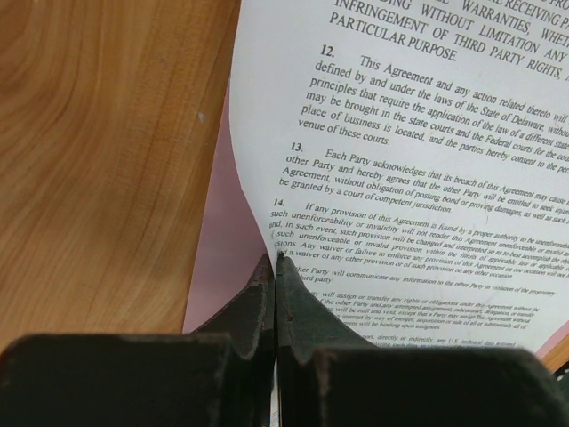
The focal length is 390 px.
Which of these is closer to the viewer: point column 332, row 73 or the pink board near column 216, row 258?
Point column 332, row 73.
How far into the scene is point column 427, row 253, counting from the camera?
17.4 cm.
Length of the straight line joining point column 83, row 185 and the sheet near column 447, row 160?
13.1 cm.
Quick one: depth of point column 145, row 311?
16.1 cm.
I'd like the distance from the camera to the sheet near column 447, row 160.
14.8 cm.
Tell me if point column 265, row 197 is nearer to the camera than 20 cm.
Yes.
